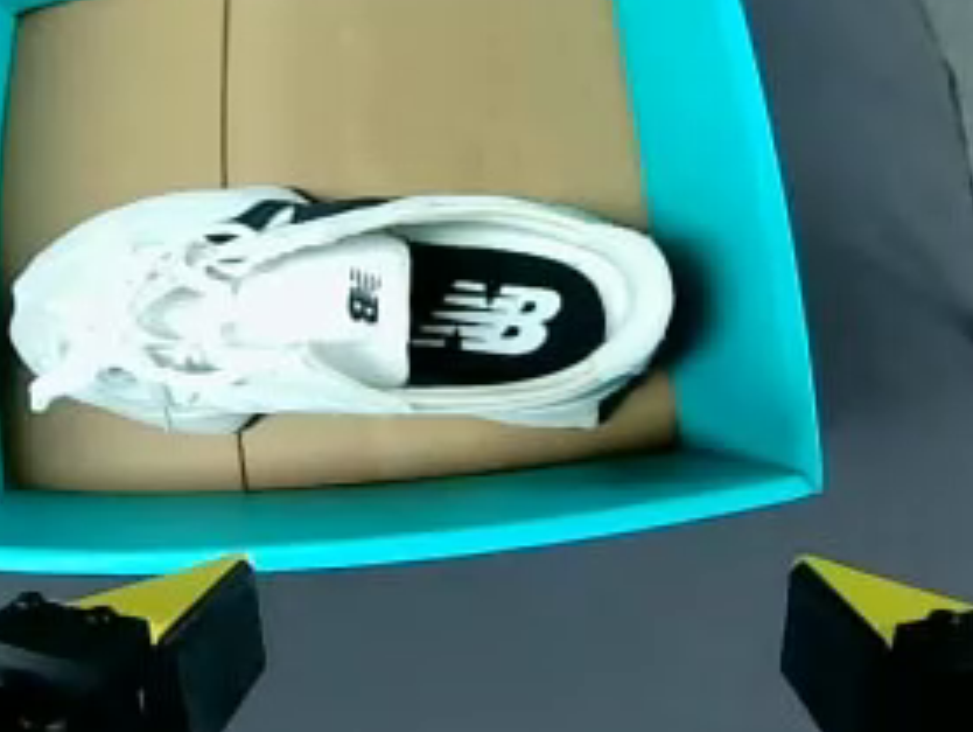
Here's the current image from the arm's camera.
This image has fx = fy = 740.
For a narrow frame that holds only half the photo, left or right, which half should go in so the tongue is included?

left

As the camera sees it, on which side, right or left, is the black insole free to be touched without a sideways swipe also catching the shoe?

right

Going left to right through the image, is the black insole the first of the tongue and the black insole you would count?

no

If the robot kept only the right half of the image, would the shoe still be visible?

no

